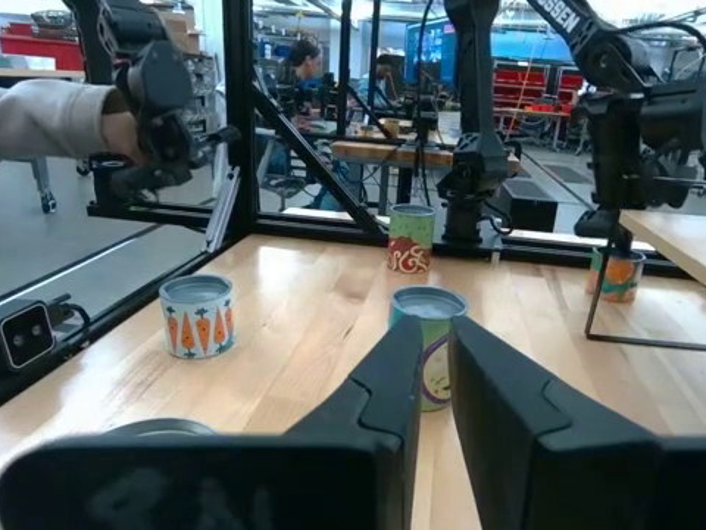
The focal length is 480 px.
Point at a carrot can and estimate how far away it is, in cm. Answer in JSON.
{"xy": [196, 301], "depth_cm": 43.3}
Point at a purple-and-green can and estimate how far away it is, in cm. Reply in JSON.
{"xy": [434, 304], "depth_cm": 38.9}
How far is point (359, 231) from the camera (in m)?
0.778
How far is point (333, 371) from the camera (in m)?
0.430
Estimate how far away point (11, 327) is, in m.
0.369
